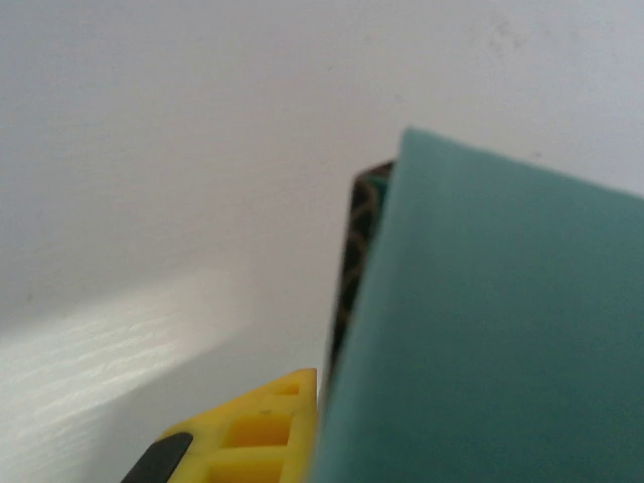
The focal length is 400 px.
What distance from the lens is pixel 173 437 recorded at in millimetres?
68

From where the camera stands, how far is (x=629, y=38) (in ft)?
1.01

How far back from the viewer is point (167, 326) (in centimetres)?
13.8

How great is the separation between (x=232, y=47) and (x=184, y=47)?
0.02 metres

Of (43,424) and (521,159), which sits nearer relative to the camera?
(43,424)

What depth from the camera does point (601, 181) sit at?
0.941 feet

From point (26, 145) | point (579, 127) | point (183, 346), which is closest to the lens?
point (26, 145)

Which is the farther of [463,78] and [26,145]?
[463,78]

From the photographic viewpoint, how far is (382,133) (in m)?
0.19

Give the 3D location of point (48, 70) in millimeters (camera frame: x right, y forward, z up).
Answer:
(-84, 121, 53)

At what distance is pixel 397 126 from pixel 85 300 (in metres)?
0.15

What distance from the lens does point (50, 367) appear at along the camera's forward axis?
12.1 centimetres

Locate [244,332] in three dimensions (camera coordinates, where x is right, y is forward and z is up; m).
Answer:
(-0.029, 0.152, -0.035)

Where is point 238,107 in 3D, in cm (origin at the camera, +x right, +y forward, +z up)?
(-3.1, 15.2, 5.2)

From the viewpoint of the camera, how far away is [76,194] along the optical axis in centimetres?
12.5

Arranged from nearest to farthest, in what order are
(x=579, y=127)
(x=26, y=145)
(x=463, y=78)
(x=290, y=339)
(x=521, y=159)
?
(x=26, y=145) < (x=290, y=339) < (x=463, y=78) < (x=521, y=159) < (x=579, y=127)

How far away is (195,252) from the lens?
5.64 inches

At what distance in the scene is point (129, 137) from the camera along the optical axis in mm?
133

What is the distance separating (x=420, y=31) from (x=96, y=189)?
0.17 meters

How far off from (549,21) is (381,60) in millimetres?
152

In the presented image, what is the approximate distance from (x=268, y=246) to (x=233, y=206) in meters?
0.02

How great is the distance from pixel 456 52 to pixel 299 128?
0.362 feet

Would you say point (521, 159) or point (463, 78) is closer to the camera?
point (463, 78)
